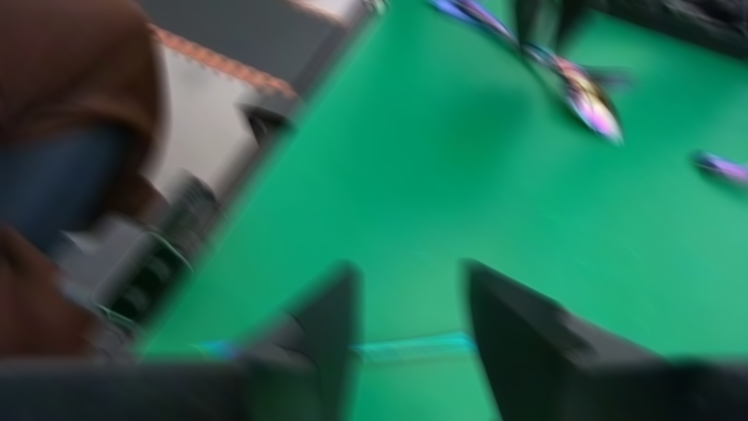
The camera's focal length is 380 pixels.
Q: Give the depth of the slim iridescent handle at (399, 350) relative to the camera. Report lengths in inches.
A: 8.5
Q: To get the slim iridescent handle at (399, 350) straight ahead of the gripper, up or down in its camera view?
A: down
